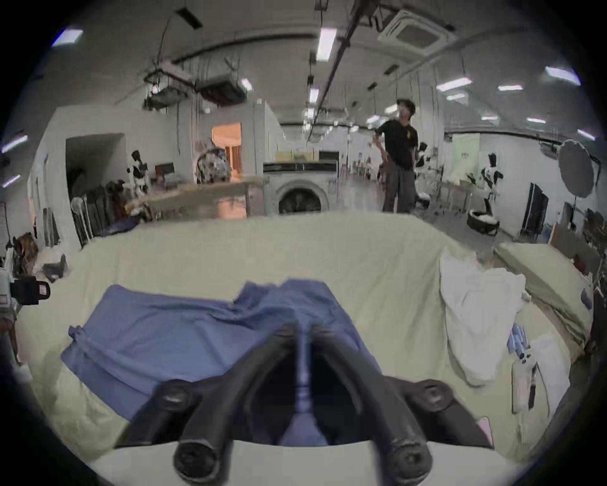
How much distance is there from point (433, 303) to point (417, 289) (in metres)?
0.06

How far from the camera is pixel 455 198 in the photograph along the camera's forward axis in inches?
144.39

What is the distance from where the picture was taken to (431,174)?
336.4cm

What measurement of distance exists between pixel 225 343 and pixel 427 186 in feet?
17.03

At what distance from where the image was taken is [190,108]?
403.2cm

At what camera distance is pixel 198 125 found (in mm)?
4702

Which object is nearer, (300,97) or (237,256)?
(237,256)

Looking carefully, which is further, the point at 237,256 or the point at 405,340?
the point at 237,256

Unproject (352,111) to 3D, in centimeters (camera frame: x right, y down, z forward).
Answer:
(215.7, -575.2, 633.5)

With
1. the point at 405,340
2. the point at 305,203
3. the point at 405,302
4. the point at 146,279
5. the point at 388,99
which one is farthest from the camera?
the point at 388,99

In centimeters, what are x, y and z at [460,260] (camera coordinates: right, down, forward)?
(50.8, 5.7, 43.3)

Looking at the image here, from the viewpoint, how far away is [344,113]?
641.4 cm

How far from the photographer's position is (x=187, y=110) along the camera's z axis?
4.05 metres

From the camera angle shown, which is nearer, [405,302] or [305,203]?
[405,302]

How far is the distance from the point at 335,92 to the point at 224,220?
27.478 feet

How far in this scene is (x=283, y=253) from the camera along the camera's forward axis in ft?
1.76

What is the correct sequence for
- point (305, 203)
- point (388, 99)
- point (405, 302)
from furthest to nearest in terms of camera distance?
point (388, 99), point (305, 203), point (405, 302)

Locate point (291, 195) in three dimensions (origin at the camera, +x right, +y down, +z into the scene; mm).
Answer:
(-98, -386, 1409)

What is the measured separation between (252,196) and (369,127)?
7.70 meters

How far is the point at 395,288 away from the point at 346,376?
0.38m

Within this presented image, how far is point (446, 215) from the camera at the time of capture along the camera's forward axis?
324.9 cm

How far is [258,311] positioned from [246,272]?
178mm

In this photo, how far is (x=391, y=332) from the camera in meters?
0.27
